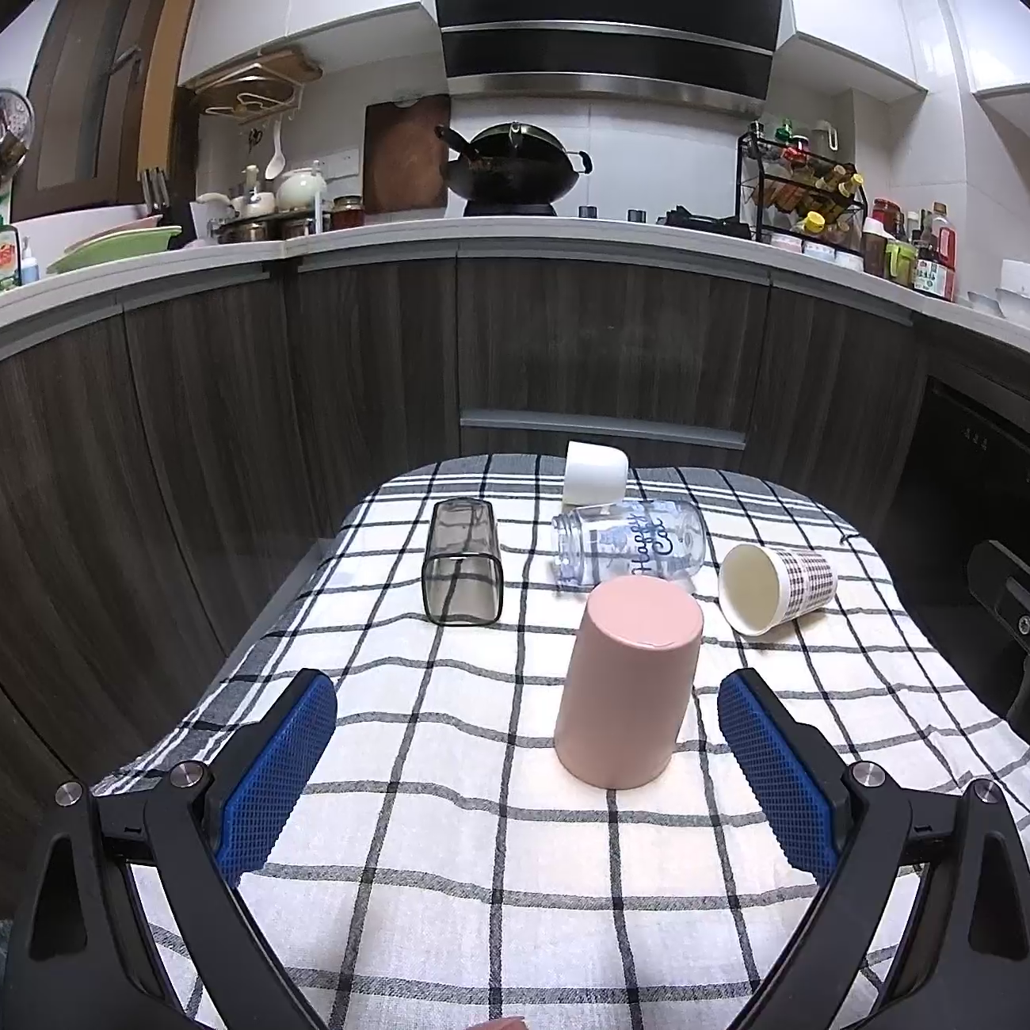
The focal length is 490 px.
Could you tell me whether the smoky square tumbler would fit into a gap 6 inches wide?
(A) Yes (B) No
(A)
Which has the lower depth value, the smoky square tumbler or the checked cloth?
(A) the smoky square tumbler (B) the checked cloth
(B)
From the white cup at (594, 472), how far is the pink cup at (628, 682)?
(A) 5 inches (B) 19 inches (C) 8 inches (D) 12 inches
(D)
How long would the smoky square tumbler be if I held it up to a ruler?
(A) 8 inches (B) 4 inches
(B)
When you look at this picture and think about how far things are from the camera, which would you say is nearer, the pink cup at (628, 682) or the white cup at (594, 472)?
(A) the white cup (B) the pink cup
(B)
